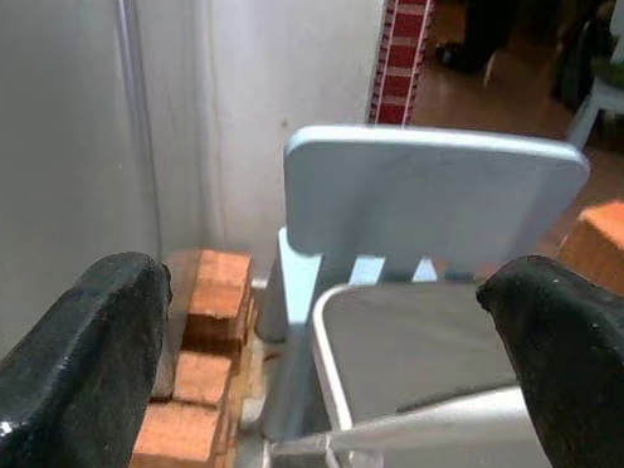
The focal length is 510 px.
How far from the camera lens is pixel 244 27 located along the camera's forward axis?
843 millimetres

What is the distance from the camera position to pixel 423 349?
0.579 m

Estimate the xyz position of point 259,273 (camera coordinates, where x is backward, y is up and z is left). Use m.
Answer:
(-1.151, -0.091, 0.120)

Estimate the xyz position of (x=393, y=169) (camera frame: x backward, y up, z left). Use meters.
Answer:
(-0.560, 0.070, -0.088)

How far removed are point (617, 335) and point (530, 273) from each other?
0.076 ft

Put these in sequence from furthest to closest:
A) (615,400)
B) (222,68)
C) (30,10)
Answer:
(222,68), (30,10), (615,400)

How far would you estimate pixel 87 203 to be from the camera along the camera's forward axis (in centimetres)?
53.1

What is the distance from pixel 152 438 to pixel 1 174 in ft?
1.345

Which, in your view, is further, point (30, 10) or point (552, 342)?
point (30, 10)

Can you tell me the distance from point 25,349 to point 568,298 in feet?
0.257

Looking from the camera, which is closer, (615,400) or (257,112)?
(615,400)

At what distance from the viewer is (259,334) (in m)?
1.098

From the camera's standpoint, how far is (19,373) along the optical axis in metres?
0.060

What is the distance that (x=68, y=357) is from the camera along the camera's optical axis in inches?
2.44

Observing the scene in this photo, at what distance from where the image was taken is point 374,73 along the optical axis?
0.860 metres

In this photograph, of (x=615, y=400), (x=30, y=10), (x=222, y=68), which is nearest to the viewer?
(x=615, y=400)

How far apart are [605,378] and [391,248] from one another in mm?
582

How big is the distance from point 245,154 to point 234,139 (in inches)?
1.45

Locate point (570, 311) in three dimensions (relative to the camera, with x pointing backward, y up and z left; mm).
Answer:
(-78, -12, -39)

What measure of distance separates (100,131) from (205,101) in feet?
1.480

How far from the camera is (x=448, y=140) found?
0.542m

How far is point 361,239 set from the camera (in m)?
0.633

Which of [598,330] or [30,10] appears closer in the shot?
[598,330]
